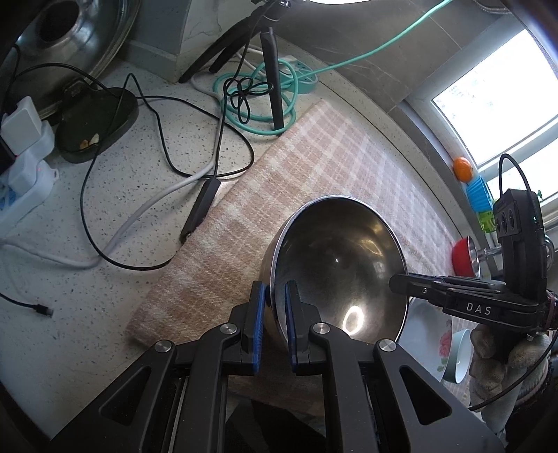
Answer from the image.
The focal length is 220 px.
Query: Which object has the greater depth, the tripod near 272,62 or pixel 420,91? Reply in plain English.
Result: For the tripod near 272,62 versus pixel 420,91, the deeper object is pixel 420,91.
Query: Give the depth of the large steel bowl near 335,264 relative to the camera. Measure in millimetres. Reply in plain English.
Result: The large steel bowl near 335,264 has a depth from the camera of 197 millimetres.
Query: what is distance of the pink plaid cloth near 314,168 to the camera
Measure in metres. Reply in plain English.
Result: The distance from the camera to the pink plaid cloth near 314,168 is 0.263 metres.
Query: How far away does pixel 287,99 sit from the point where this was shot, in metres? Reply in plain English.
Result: In camera coordinates, pixel 287,99 has a depth of 0.336 metres.
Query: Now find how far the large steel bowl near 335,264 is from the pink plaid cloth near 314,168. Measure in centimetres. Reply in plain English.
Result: The segment joining the pink plaid cloth near 314,168 and the large steel bowl near 335,264 has a length of 13.1 centimetres.
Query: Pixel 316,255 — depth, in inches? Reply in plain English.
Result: Measured from the camera, pixel 316,255 is 7.6 inches away.
